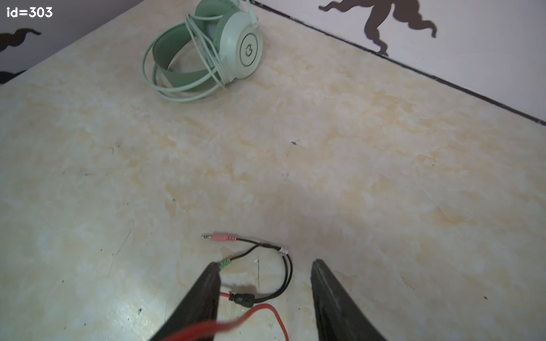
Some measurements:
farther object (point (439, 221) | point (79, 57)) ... Point (79, 57).
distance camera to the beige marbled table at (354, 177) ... 30.3 cm.
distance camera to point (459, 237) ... 26.6 cm.
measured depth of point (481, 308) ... 23.2 cm.
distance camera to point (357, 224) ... 27.1 cm.
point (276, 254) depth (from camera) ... 25.4 cm.
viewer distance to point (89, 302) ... 22.9 cm.
